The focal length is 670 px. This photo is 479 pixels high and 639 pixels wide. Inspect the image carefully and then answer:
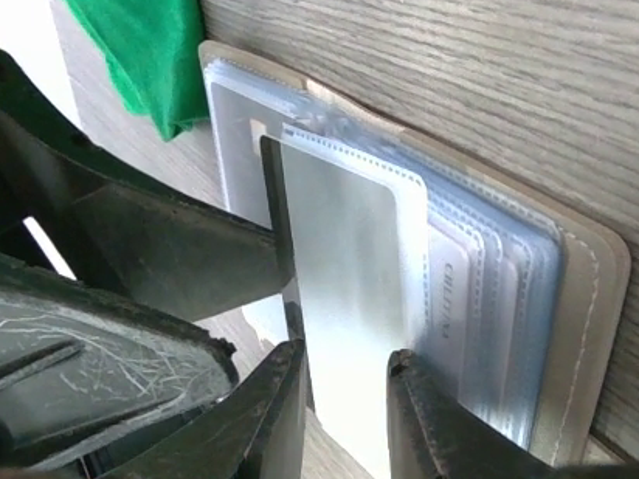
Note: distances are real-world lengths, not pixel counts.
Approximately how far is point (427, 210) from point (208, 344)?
5.5 centimetres

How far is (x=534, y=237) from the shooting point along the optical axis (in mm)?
111

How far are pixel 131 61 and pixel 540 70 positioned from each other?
0.196 meters

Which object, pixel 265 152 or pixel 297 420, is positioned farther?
pixel 265 152

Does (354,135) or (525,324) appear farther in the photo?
(354,135)

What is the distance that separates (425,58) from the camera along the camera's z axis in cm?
13.2

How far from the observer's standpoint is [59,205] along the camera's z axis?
0.201 meters

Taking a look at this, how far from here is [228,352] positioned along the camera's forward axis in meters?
0.149

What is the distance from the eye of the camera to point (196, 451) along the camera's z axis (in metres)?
0.086

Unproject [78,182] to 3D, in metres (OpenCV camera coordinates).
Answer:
(-0.069, -0.016, 0.197)

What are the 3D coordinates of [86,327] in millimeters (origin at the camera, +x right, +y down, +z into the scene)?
(-51, 20, 149)

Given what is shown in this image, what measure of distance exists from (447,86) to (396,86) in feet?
0.056

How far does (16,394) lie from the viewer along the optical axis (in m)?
0.161

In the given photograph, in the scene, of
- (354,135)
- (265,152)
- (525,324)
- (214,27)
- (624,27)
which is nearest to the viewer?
(624,27)

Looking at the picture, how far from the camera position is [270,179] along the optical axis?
186 mm

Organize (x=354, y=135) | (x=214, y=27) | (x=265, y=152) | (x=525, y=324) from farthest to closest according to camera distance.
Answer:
(x=214, y=27), (x=265, y=152), (x=354, y=135), (x=525, y=324)

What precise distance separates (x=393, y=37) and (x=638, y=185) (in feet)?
0.209

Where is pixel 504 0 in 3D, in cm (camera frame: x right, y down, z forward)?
(3.0, -3.9, 11.0)

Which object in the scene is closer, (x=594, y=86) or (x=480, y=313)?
(x=594, y=86)

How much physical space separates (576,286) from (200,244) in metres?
0.113

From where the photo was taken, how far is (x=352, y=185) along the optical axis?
15.1 cm

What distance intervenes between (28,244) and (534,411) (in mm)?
159

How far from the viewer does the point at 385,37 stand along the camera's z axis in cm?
14.3
